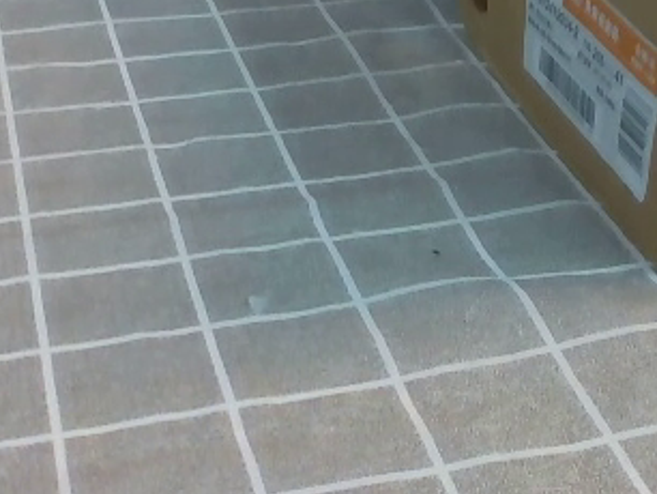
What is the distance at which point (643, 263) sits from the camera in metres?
0.422

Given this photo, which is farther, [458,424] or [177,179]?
[177,179]

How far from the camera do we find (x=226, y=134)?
1.634 feet

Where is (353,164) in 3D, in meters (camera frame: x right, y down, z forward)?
(0.009, -0.030, 0.479)

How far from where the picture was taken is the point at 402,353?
0.383 m

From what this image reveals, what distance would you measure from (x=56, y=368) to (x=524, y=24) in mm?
232

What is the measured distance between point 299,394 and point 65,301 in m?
0.086

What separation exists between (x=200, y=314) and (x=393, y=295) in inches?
2.39

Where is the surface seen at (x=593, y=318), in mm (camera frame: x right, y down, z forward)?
(81, 22, 397)

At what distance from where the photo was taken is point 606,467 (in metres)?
0.342

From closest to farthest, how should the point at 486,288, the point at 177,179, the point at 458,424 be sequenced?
the point at 458,424 < the point at 486,288 < the point at 177,179

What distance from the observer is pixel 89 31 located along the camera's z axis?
577 millimetres

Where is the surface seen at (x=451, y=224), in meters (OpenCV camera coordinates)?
(0.042, -0.008, 0.443)

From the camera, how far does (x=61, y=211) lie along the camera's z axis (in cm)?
45.0

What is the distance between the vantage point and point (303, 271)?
420mm

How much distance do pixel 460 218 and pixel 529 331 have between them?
6.7cm

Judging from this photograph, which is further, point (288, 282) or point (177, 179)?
point (177, 179)

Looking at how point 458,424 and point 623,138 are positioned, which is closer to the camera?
point 458,424

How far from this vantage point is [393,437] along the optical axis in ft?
1.155

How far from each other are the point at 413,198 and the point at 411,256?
0.123 ft

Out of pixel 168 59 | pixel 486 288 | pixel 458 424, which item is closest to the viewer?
pixel 458 424

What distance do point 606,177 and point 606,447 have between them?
12.8 cm

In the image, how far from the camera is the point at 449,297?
1.335 ft
